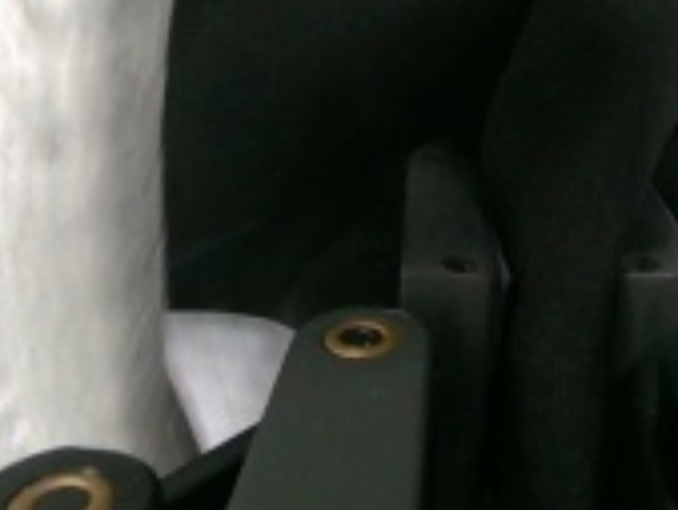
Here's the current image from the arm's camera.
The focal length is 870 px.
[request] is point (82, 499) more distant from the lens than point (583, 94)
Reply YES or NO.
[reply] NO
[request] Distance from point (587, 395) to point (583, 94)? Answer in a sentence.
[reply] My estimate is 1.2 inches.
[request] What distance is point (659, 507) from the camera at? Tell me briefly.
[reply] Maybe 3.0 inches.
